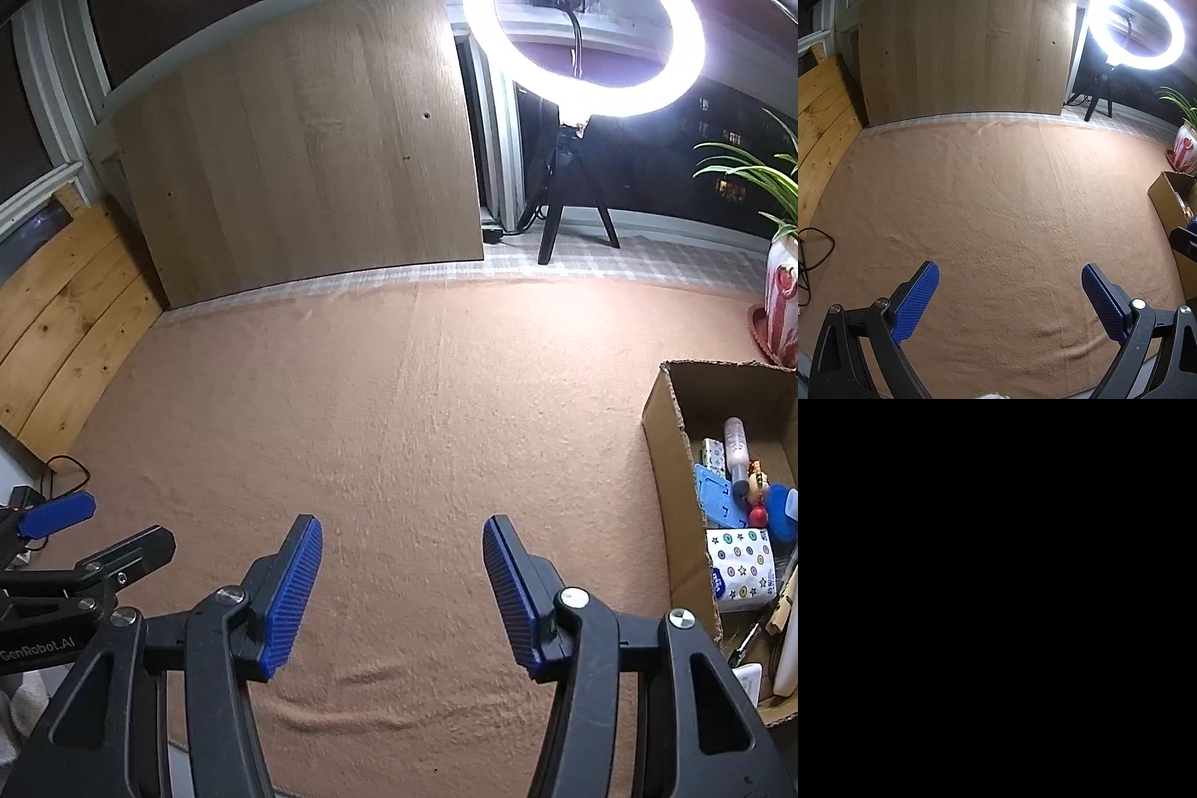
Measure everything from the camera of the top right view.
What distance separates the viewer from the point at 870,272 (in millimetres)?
210

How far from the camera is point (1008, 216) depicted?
27.2cm

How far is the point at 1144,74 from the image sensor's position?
43.9 centimetres

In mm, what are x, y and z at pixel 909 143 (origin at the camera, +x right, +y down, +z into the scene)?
(-196, -125, 375)

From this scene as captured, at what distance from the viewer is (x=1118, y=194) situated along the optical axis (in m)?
0.31

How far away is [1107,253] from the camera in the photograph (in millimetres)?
237

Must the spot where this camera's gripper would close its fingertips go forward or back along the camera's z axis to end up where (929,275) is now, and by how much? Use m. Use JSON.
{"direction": "back", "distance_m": 0.030}

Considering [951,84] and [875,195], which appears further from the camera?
[951,84]

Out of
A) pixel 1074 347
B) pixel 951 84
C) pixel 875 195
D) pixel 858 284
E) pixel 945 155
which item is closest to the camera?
pixel 1074 347

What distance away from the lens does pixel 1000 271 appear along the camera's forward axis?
224 mm

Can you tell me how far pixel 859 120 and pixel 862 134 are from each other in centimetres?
6.8

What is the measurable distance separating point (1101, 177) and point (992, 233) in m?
0.24

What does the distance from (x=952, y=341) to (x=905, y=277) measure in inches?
3.98

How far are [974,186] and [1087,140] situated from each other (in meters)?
0.30

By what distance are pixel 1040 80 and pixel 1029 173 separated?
276 millimetres

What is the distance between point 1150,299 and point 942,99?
1.987ft

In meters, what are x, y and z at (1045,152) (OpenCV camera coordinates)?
(0.095, -0.095, 0.363)

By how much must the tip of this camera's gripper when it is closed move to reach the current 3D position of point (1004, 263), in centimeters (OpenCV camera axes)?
(0.0, 4.0, 10.3)

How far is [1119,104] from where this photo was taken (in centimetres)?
55.8

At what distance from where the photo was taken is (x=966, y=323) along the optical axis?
7.22 inches

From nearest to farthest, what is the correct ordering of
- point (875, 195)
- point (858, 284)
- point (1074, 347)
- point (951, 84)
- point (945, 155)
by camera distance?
point (1074, 347) → point (858, 284) → point (875, 195) → point (945, 155) → point (951, 84)

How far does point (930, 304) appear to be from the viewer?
194mm

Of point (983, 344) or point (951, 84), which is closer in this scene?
point (983, 344)

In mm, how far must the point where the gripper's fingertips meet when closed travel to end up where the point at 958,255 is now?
127

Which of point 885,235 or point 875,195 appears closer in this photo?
point 885,235

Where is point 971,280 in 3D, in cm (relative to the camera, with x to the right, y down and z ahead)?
(-3.4, 10.0, 21.6)

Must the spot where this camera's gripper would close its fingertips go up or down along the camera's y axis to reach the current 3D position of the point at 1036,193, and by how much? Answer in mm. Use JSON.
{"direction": "up", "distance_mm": 51}
